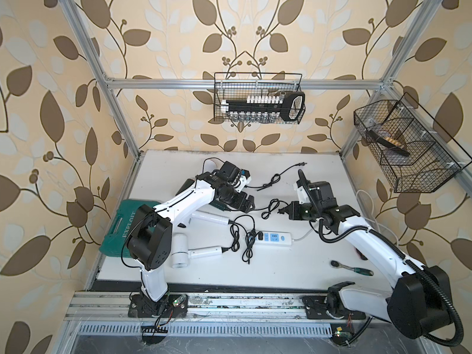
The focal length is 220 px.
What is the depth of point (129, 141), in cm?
119.1
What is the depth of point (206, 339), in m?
0.70
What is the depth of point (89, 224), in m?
0.86
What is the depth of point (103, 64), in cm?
89.7
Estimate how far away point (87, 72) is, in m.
0.88
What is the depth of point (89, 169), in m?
0.88
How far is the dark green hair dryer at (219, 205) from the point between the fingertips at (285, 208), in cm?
28.9
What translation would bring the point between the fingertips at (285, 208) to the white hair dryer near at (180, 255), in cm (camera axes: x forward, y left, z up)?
-3.4, 40.5, -17.1
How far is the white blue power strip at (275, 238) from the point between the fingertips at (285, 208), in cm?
13.4
